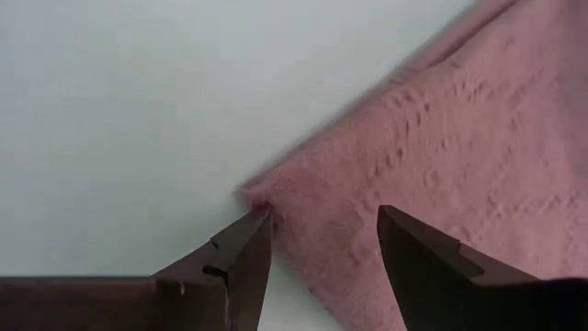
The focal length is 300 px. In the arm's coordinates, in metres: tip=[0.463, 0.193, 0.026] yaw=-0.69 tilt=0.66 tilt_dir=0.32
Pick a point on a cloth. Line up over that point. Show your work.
Cloth: pixel (460, 148)
Going straight down, the gripper lands at: (317, 217)
Offset right in the picture ≈ 0.071 m
Offset up in the picture ≈ 0.032 m
Picture right, in the arm's axes = (cos(yaw), sin(yaw)) = (cos(-0.69), sin(-0.69)) = (0.771, -0.637)
Picture up, in the arm's axes = (-sin(yaw), cos(yaw)) = (0.637, 0.771)
Move = offset right × picture right + offset up × picture up = 0.071 × (0.771, -0.637) + 0.032 × (0.637, 0.771) = (0.075, -0.021) m
Goal = tip + move = (0.463, 0.193) + (0.075, -0.021) = (0.538, 0.172) m
Length of the move = √(0.075² + (-0.021)²) = 0.078 m
Lined up before moving (within 0.02 m)? 0.078 ≥ 0.02, so no
